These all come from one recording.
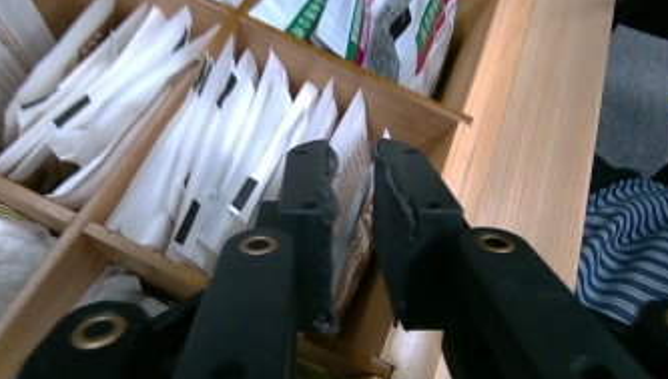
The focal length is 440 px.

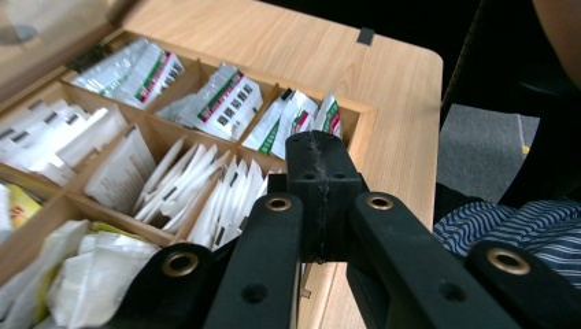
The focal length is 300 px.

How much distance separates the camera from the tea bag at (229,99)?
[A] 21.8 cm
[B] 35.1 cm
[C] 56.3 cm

A

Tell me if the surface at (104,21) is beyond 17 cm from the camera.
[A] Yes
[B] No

A

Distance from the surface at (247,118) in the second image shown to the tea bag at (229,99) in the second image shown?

1.9 cm

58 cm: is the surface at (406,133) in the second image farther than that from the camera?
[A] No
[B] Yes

A

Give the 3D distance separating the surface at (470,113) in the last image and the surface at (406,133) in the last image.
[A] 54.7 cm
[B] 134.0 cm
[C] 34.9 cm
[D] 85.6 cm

B

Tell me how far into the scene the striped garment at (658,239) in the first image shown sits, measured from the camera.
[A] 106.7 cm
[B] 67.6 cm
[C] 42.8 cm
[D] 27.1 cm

D

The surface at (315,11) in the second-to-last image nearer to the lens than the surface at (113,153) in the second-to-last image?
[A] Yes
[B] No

B

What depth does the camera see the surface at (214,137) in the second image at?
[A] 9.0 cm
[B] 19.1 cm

B

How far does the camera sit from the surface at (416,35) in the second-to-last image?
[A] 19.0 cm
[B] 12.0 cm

B

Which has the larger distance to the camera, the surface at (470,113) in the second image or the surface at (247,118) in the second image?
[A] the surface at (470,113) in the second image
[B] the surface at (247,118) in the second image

A

